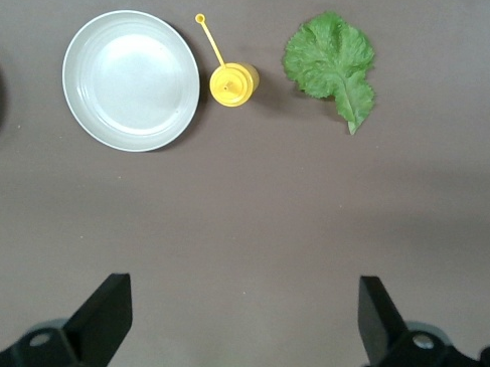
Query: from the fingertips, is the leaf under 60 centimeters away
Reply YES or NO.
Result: YES
